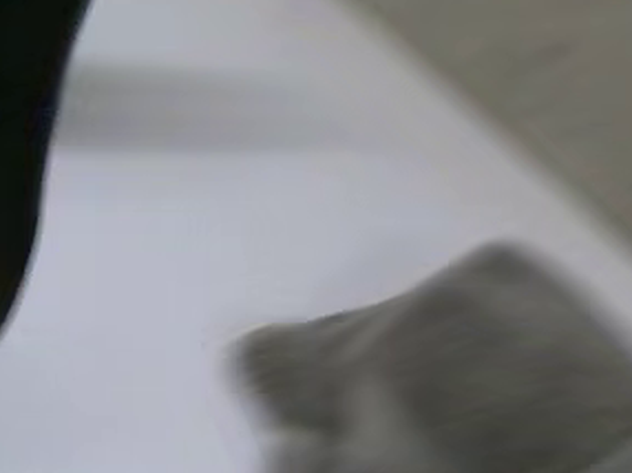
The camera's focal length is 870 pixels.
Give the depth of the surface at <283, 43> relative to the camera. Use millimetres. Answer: 817 mm
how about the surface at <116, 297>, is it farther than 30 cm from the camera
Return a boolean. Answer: true
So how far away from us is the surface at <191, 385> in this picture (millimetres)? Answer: 405 mm
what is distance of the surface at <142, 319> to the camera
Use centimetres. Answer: 43.3 cm
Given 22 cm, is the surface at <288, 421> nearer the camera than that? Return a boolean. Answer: false
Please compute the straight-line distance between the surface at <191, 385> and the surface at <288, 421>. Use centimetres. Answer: 4.7 cm
